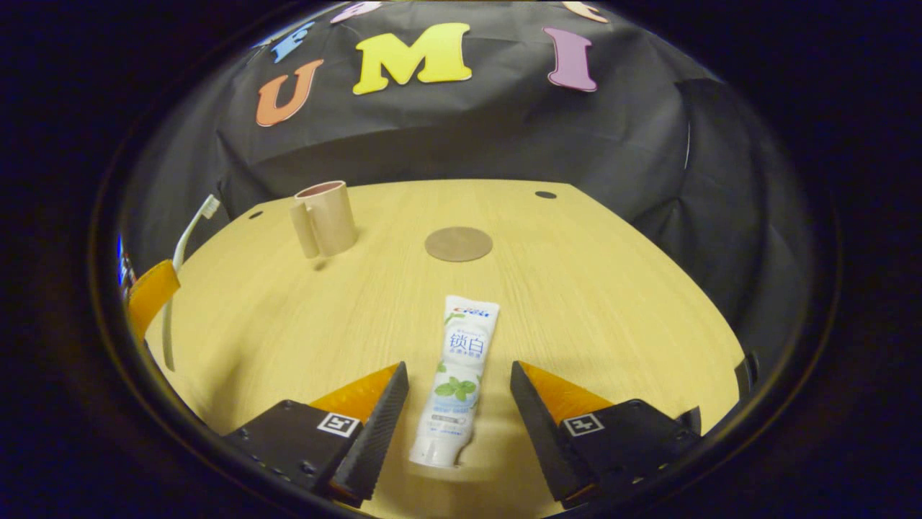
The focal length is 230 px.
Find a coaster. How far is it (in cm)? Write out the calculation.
Position in the image: (459, 244)
Edge pixels: (424, 244), (493, 244)
Apparent size = 493 - 424 = 69 px
Physical size: about 8.7 cm
Distance = focal length * physical size / apparent size = 230 * 8.7 / 69 = 29.0 cm
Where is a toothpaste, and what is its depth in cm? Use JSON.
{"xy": [459, 378], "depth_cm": 11.1}
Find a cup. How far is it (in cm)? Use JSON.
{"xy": [326, 218], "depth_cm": 23.9}
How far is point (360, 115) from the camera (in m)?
0.507
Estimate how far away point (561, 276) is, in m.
0.234
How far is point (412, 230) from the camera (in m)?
0.333
